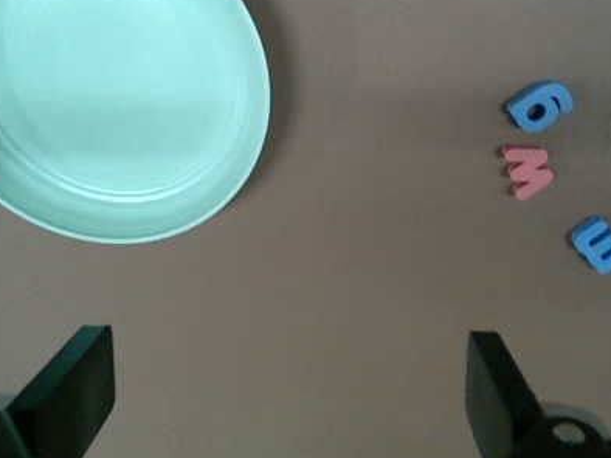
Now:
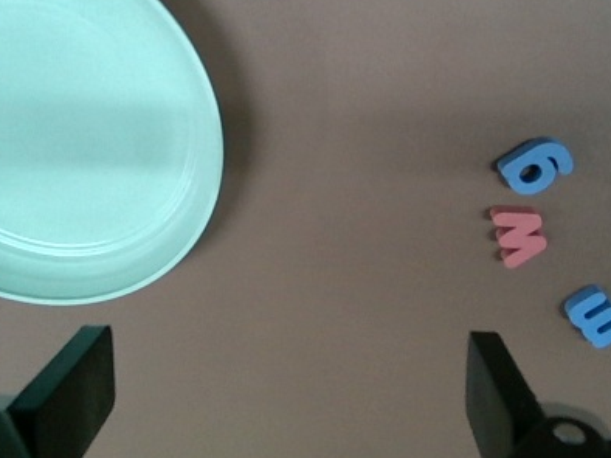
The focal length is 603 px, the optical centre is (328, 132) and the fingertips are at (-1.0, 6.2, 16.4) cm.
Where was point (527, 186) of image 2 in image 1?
[534, 124]
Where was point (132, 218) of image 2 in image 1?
[186, 165]
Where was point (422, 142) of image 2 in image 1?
[441, 89]
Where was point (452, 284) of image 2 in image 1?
[469, 219]
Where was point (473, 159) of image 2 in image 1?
[486, 104]
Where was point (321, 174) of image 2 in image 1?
[354, 121]
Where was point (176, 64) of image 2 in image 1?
[226, 24]
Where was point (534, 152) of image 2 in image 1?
[538, 93]
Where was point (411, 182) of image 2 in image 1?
[432, 126]
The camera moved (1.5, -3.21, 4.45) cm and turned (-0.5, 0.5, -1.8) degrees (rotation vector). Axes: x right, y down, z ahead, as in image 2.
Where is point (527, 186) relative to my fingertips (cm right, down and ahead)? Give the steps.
In image 1: (534, 124)
Lens distortion: small
With the camera's turn undone = (534, 124) rotated by (0.5, -0.5, 1.8) degrees = (528, 125)
Parallax in y = 125 - 186 = -61 px
Pixels from centre = 125 - 132 = -7 px
Depth = (focal length × move down - pixels from centre × move ahead) / parallax = (603 × (-3.21) - (-7) × 4.45) / (-61) = (-1935.63 - (-31.15)) / (-61) = -1904.48 / (-61) = 31.2 cm
Right of the camera = (x - centre x) × depth / focal length = (527 - 328) × 31.2 / 603 = 10.3 cm
Down from the camera = (y - centre y) × depth / focal length = (186 - 132) × 31.2 / 603 = 2.8 cm
Offset = (right, down, depth) - fingertips = (10.3, 2.8, 31.2) - (-1.0, 6.2, 16.4) = (11.3, -3.4, 14.8) cm
Would the fingertips close on that exact spot? no
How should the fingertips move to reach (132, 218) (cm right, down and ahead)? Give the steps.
In image 1: (186, 165)
Lens distortion: small
With the camera's turn undone = (186, 165) rotated by (0.5, -0.5, 1.8) degrees = (180, 155)
Parallax in y = 155 - 218 = -63 px
Pixels from centre = 155 - 132 = 23 px
Depth = (focal length × move down - pixels from centre × move ahead) / parallax = (603 × (-3.21) - 23 × 4.45) / (-63) = (-1935.63 - 102.35) / (-63) = -2037.98 / (-63) = 32.3 cm
Right of the camera = (x - centre x) × depth / focal length = (132 - 328) × 32.3 / 603 = -10.5 cm
Down from the camera = (y - centre y) × depth / focal length = (218 - 132) × 32.3 / 603 = 4.6 cm
Offset = (right, down, depth) - fingertips = (-10.5, 4.6, 32.3) - (-1.0, 6.2, 16.4) = (-9.5, -1.6, 15.9) cm
Would the fingertips close on that exact spot? no
